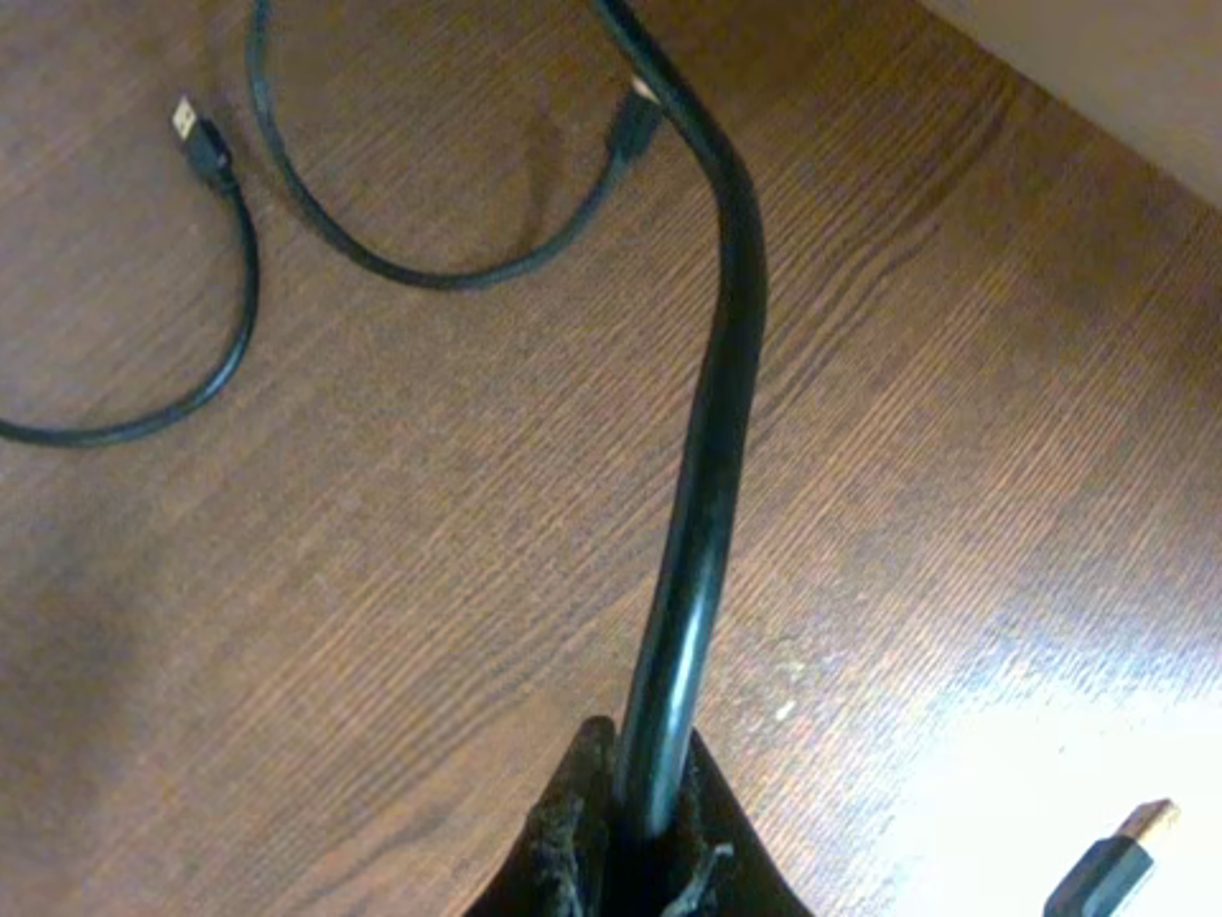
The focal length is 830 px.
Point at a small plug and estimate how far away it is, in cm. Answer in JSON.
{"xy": [207, 154], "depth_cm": 31.5}
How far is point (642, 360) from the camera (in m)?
0.310
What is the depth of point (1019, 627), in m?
0.290
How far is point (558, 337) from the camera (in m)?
0.311
